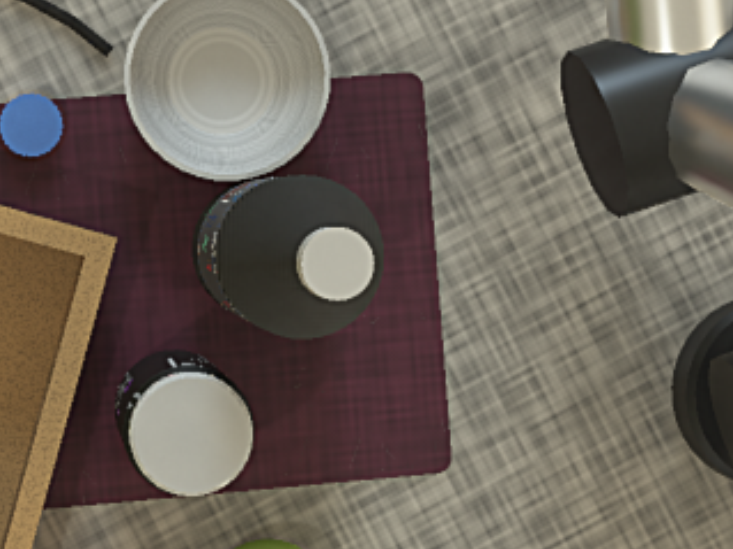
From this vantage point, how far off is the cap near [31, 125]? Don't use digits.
One thousand one hundred fifty-four millimetres.
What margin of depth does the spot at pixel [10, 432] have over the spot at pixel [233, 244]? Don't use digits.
One hundred seventy-eight millimetres.
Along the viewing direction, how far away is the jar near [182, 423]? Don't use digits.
One thousand forty-four millimetres.
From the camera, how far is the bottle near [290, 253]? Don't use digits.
Nine hundred twenty-nine millimetres.
